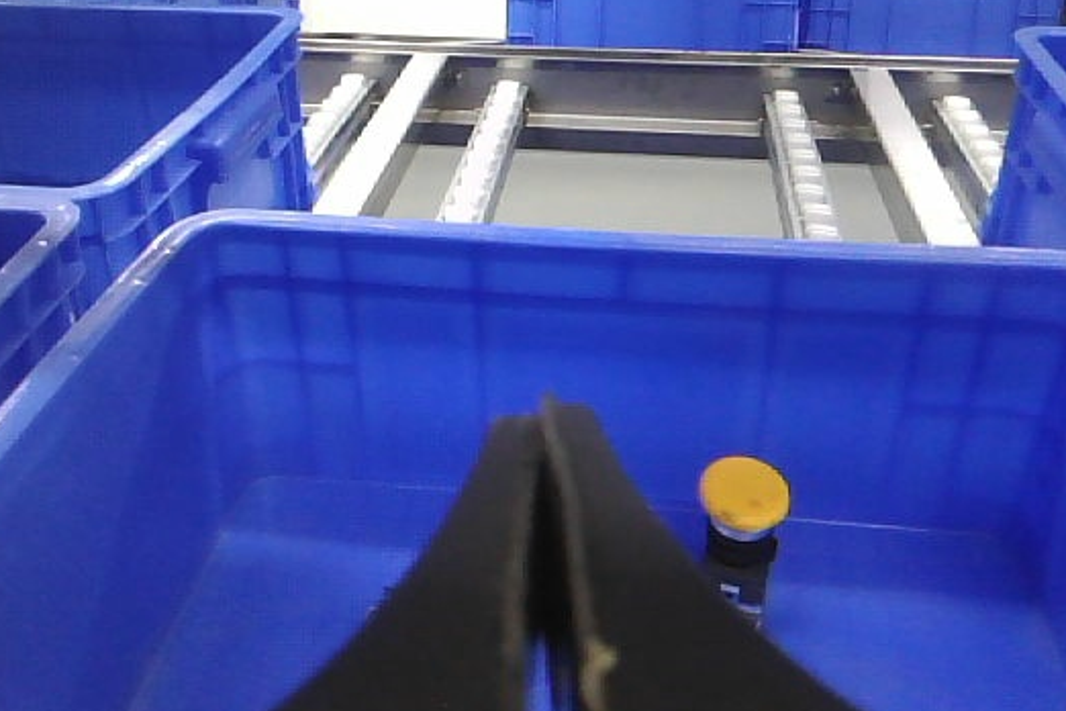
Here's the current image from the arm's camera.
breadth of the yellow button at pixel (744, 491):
3.8 centimetres
